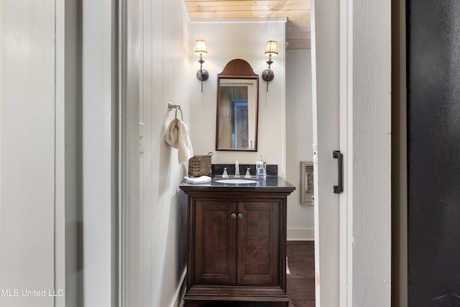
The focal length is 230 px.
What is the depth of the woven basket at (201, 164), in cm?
208.4
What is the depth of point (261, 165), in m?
2.27
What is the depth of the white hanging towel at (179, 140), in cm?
153.8
